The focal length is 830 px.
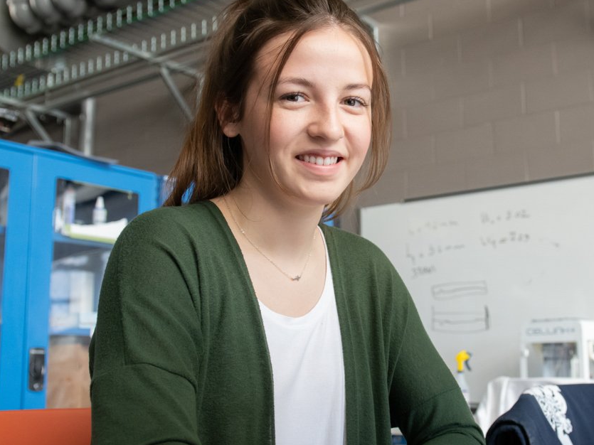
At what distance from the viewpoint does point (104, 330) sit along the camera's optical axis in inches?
31.1

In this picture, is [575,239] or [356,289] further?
[575,239]

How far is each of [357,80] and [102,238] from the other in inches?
96.6

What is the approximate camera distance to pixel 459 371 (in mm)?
2984

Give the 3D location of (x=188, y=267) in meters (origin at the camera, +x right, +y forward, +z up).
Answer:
(-0.11, 0.86, -0.05)

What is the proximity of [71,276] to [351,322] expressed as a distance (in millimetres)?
2435

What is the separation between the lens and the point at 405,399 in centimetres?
106

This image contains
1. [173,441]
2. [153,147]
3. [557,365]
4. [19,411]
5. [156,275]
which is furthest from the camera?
[153,147]

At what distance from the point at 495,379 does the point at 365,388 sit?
169 cm

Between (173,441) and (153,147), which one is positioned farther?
(153,147)

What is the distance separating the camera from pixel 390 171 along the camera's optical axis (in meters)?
3.38

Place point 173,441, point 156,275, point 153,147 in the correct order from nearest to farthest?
point 173,441, point 156,275, point 153,147

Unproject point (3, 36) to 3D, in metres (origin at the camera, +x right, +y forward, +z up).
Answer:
(-1.54, 4.55, 0.98)

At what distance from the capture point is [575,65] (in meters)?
2.90

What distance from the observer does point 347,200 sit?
1.26 m

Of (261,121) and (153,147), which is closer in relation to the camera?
(261,121)

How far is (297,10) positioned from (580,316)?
2.09 m

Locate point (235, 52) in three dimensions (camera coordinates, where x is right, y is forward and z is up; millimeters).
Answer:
(-78, 1087, 220)

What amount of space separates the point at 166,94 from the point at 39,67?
0.62 m

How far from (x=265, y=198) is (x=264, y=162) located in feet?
0.17

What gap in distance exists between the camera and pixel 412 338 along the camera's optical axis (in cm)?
108

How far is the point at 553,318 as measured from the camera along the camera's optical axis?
284 centimetres

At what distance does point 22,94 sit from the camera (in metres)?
4.49
